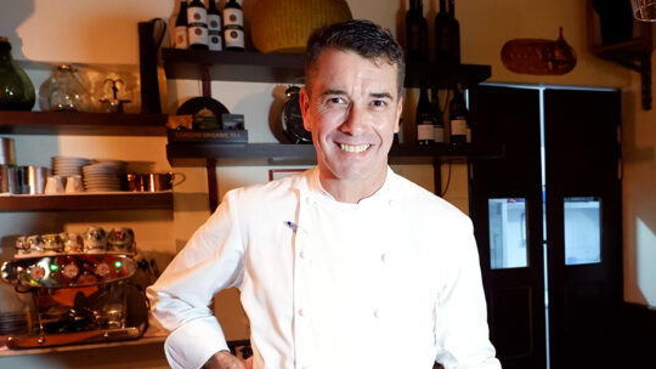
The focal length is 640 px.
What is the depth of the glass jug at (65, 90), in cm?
282.0
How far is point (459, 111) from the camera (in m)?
3.188
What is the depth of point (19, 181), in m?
2.738
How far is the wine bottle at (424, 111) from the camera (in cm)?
323.0
